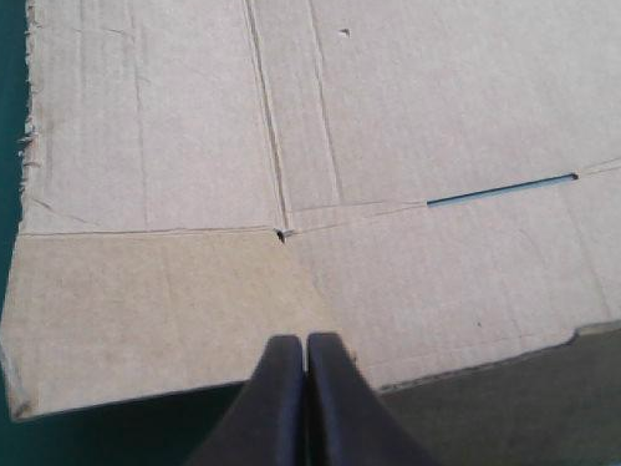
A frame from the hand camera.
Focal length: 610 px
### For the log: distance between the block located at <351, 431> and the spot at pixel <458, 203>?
I can't spot any block.

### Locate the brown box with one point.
<428, 87>

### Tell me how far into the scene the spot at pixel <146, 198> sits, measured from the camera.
Estimated at 0.241m.

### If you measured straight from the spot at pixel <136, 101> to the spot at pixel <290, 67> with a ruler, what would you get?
About 0.070m.

